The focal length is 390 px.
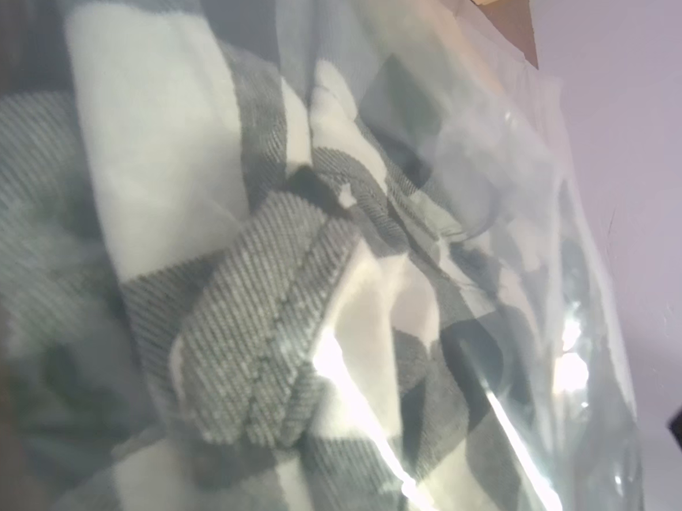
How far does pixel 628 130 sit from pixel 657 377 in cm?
32.3

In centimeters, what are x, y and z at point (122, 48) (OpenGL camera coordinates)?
(-4.5, 4.0, -8.3)

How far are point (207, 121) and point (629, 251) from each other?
2.089 feet

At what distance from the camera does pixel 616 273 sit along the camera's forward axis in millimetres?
568

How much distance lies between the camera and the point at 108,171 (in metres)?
0.08

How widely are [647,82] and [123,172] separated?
2.191 feet

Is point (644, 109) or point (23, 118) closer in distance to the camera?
point (23, 118)

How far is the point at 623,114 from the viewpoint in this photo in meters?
0.56

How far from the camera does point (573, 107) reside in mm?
592

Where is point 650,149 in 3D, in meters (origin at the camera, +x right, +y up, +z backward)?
(0.409, 0.129, -0.540)

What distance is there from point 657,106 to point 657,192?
103 mm

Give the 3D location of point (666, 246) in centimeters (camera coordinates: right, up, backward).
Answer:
(43.5, 0.9, -53.2)

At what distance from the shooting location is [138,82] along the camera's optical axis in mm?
83

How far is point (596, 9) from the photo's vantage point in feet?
1.87

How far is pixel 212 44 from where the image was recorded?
0.10 m

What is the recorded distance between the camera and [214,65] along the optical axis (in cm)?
9.9

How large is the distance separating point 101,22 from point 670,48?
672 mm

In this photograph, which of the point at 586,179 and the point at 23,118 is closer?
the point at 23,118

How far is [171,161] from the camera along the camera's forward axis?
85mm
